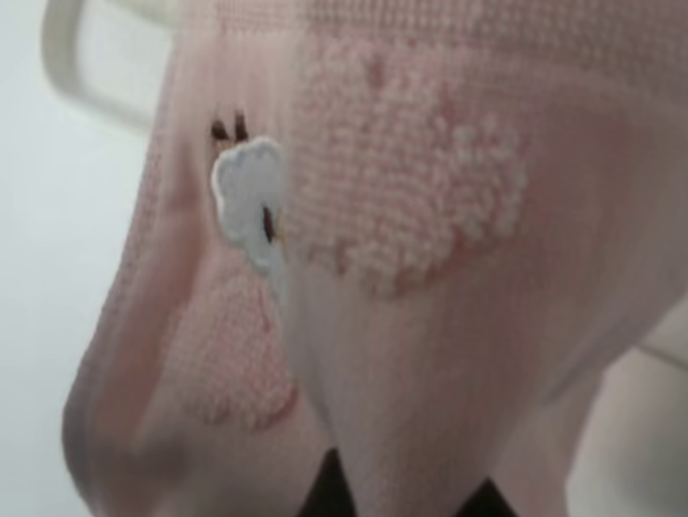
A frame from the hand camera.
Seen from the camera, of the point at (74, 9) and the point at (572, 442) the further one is the point at (74, 9).
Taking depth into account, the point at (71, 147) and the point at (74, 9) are 3 inches apart.
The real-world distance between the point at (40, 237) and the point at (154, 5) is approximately 5 inches.
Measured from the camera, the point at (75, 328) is 16 inches away.
